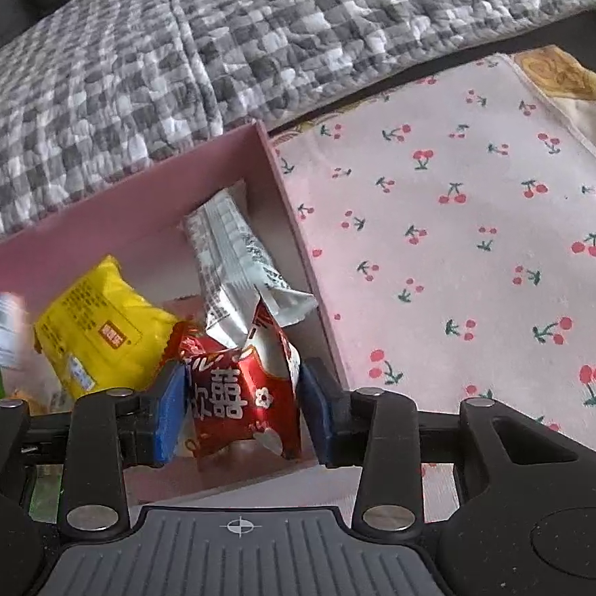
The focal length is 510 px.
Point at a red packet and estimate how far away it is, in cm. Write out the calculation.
Location: (242, 389)
Endpoints: (191, 401), (291, 375)
Apparent size = sqrt((291 - 191)^2 + (401 - 375)^2) = 103 px
Actual size: about 2.6 cm
Distance from the camera = focal length * actual size / apparent size = 510 * 2.6 / 103 = 12.9 cm
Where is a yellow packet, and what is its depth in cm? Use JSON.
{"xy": [99, 334], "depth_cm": 20.9}
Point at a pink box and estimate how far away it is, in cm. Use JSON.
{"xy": [133, 221], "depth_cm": 30.9}
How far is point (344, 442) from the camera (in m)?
0.090
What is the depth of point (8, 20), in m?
0.692
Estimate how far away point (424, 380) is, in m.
0.189
